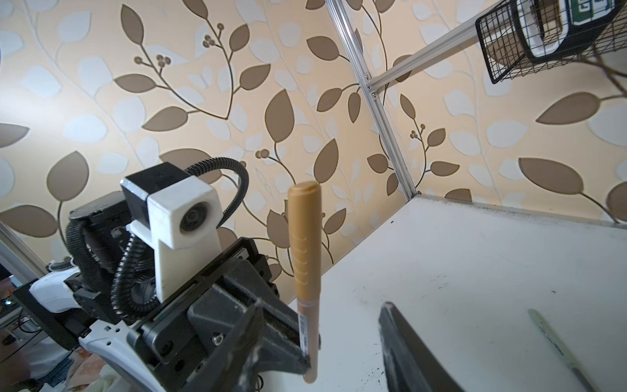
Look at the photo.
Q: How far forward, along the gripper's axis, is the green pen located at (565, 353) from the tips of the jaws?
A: Moving straight along its axis, the tool tip reaches the level of the green pen located at (565, 353) after 4.5 inches.
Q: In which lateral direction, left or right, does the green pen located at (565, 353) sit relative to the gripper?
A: In this image, the green pen located at (565, 353) sits on the gripper's right.
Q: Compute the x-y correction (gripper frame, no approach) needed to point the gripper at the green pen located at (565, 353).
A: The in-plane displacement from the gripper axis to the green pen located at (565, 353) amounts to 13.1 inches right and 9.0 inches down.
